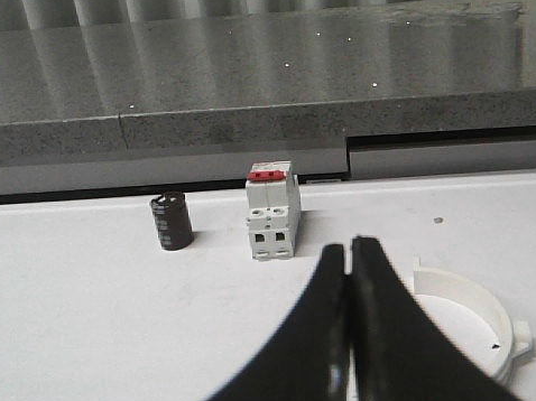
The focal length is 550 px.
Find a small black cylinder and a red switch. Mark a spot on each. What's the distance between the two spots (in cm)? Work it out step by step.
Small black cylinder: pixel (172, 221), depth ≈ 49.8 cm
Red switch: pixel (269, 176), depth ≈ 47.4 cm
Gap in the image plane ≈ 10.0 cm
Depth gap = 49.8 - 47.4 = 2.4 cm
Total distance = √(gap in the image plane² + depth gap²) = √(10.0² + 2.4²) = 10.3 cm
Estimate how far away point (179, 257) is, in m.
0.499
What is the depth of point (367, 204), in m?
0.555
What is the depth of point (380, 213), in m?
0.537
